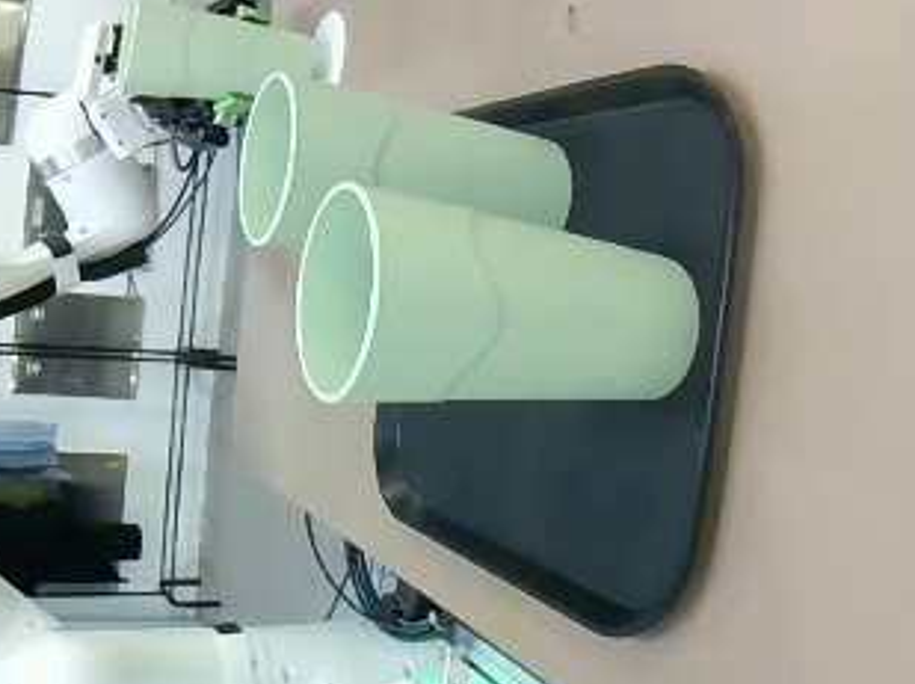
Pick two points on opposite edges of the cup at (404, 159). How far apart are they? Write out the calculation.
Actual span: about 16.9 cm
Edge pixels: (241, 159), (564, 159)
Span in pixels = 564 - 241 = 323 px
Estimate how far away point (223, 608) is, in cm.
432.3
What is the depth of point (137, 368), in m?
4.295
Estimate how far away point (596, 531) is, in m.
0.514
